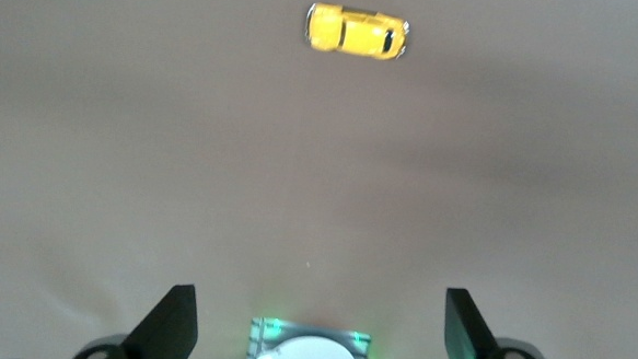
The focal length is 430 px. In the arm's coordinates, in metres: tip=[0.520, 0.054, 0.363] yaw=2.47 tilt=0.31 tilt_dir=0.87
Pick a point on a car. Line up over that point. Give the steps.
Car: pixel (357, 31)
Where the gripper would land: (342, 64)
Gap right in the picture ≈ 0.017 m
Gap up in the picture ≈ 0.046 m
Picture right, in the arm's axes = (cos(yaw), sin(yaw)) = (cos(2.47), sin(2.47)) = (-0.783, 0.622)
Picture up, in the arm's axes = (-sin(yaw), cos(yaw)) = (-0.622, -0.783)
Move = gap right × picture right + gap up × picture up = 0.017 × (-0.783, 0.622) + 0.046 × (-0.622, -0.783) = (-0.042, -0.025) m
Target = tip + move = (0.520, 0.054) + (-0.042, -0.025) = (0.478, 0.029) m
Distance to move = √((-0.042)² + (-0.025)²) = 0.049 m
Lined up before the move (within 0.02 m)? 0.049 ≥ 0.02, so no
